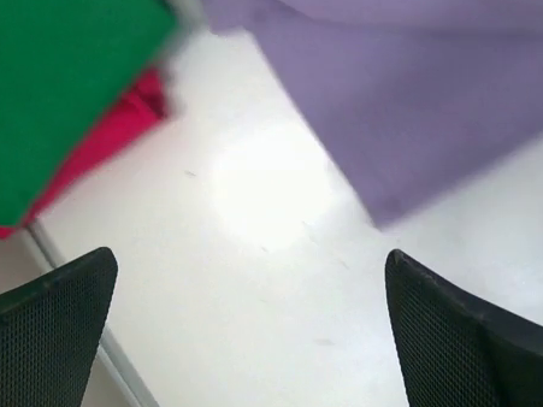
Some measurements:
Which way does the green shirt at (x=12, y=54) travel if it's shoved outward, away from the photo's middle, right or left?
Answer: Left
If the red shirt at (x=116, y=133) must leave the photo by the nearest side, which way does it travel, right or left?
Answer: Left
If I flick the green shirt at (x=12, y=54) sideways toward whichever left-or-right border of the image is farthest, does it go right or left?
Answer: Right
